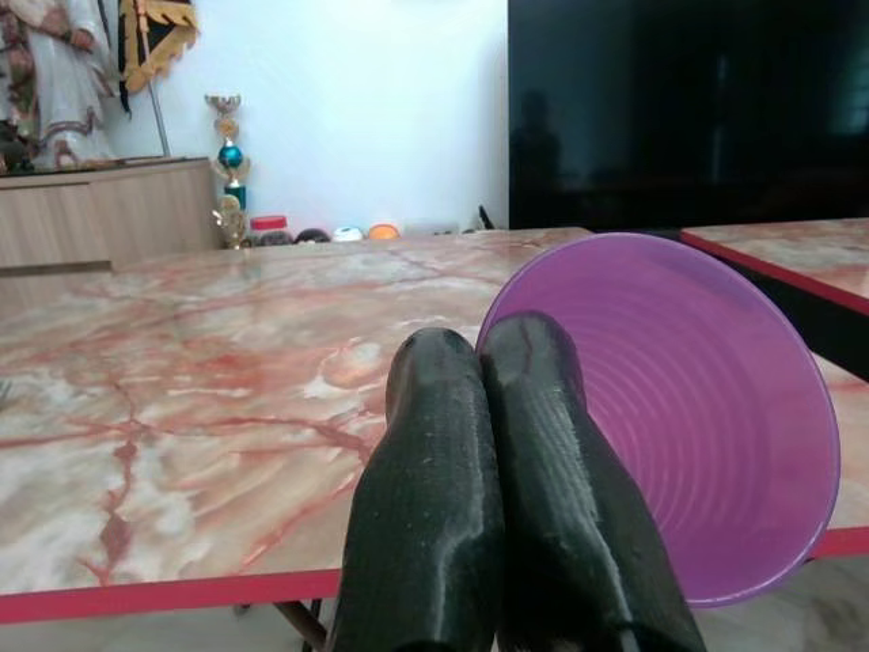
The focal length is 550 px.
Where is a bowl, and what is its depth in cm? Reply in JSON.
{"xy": [706, 423], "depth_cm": 13.5}
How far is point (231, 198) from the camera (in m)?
1.490
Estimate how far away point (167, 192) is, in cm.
129.4
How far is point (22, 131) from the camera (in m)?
1.275
